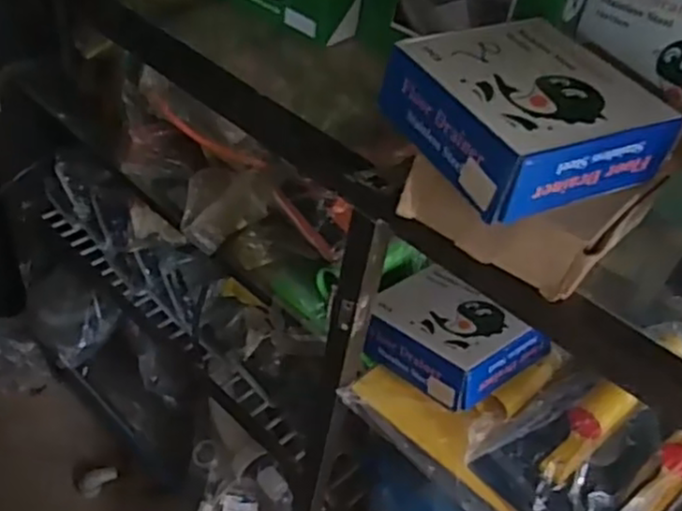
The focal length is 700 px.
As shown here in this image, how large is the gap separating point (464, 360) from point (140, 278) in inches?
25.11

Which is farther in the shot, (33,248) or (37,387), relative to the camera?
(37,387)

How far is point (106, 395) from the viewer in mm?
1242

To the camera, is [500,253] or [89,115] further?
[89,115]

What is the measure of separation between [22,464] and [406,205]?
1134 millimetres

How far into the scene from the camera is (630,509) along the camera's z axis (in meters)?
0.59

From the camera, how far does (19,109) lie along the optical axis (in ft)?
3.51

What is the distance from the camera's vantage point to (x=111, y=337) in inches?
48.22

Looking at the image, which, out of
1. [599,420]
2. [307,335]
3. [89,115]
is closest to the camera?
[599,420]

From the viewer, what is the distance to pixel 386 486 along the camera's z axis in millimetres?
770

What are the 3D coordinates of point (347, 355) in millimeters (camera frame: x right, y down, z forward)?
(3, 93, 632)

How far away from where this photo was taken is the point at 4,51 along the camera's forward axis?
1004 mm

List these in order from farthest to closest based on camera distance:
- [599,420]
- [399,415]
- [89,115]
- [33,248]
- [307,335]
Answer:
1. [33,248]
2. [89,115]
3. [307,335]
4. [399,415]
5. [599,420]

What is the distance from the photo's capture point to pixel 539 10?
56.5cm

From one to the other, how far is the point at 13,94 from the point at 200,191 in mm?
458

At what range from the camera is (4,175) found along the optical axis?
1.12 m

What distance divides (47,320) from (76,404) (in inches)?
10.09

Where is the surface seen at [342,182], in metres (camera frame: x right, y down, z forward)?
(-0.001, -0.053, 0.533)

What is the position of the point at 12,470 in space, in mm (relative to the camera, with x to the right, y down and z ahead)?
(-639, 419, 1275)

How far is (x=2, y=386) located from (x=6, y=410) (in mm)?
51

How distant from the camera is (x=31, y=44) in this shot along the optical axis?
40.13 inches

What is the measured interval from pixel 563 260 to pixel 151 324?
77.5 centimetres

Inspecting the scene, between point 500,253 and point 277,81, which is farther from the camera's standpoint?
point 277,81
